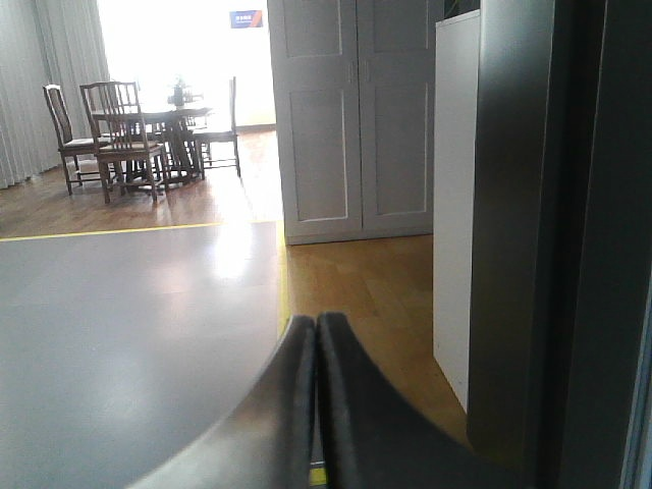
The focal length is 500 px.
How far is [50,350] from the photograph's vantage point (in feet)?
6.39

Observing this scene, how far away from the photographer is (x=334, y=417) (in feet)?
0.26

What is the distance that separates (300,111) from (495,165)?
70.97 inches

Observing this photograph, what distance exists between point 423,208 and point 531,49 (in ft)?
6.80

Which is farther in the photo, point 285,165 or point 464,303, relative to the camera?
point 285,165

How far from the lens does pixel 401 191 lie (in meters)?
2.76

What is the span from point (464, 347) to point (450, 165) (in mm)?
512

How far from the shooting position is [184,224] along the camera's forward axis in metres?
3.37

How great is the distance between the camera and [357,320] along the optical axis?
78.80 inches

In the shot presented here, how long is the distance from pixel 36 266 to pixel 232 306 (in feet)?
4.41

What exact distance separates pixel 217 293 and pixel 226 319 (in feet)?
0.82

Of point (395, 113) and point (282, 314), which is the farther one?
point (395, 113)

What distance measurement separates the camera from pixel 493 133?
885 mm

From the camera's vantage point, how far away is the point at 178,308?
87.21 inches

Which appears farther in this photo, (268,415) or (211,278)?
(211,278)

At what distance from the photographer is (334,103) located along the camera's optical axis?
2.58 metres

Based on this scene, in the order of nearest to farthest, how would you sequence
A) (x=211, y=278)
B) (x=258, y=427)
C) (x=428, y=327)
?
(x=258, y=427) → (x=428, y=327) → (x=211, y=278)

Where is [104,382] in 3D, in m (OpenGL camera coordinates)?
(-0.718, -0.545, -1.737)

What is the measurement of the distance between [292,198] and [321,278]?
0.55 metres

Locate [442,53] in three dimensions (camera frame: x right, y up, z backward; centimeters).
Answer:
(36.5, 48.1, -140.5)

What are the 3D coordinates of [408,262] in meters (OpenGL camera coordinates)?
(0.475, -0.188, -2.481)

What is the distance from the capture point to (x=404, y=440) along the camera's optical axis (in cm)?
6.7

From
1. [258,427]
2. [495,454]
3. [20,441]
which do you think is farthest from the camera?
[20,441]
